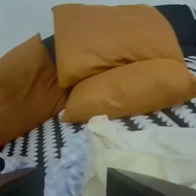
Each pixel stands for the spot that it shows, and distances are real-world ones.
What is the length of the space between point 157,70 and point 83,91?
0.20 m

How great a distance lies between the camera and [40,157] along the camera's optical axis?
0.27 metres

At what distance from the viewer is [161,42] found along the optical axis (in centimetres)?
37.9

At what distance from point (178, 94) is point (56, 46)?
376 mm

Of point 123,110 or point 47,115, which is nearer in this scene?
point 123,110

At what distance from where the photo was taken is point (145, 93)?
273 millimetres

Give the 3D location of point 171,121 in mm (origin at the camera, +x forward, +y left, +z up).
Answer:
(275, -188, -54)

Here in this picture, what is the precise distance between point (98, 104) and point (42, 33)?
50.4cm

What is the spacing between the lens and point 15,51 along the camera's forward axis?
37.9 centimetres

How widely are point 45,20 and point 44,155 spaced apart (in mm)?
615

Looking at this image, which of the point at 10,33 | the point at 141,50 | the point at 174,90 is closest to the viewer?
the point at 174,90

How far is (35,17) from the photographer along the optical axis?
472 millimetres

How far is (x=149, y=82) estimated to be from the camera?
27.1 centimetres

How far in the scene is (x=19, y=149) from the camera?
30.9 centimetres

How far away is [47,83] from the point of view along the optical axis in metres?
0.42

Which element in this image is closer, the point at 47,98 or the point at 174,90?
the point at 174,90

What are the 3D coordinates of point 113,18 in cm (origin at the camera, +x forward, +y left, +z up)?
(38.0, -6.1, 27.8)
